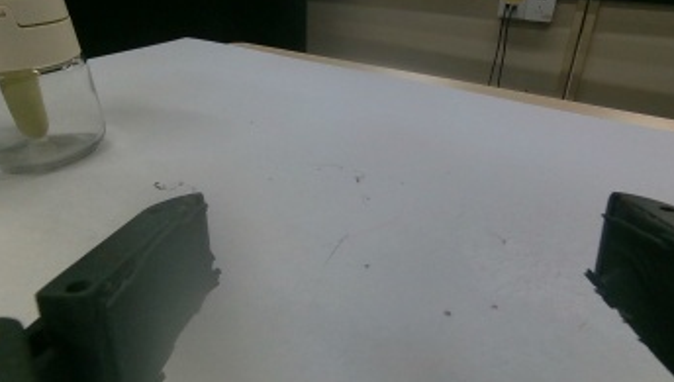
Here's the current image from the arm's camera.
**Estimate depth: the jug at [22, 73]. Round it.**
Around 27 cm.

**Which of these two is further from the camera: the point at [390, 292], the wall socket at [528, 6]?**
The wall socket at [528, 6], it's more distant.

**Would you say the point at [142, 40] lies more than 170 cm from where the camera is?**
no

**Camera distance of the point at [169, 30]? Round it.**
Close to 102 cm.

**When you look at this picture and think about how far things are from the camera, which would you say is nearer, the point at [173, 67] or the point at [504, 46]?**
The point at [173, 67] is closest.

**How far away from the viewer does the point at [488, 132] sit? Round it.**
Roughly 35 cm.

**Is the point at [561, 281] less than 49 cm away from where the picture was taken?**
yes

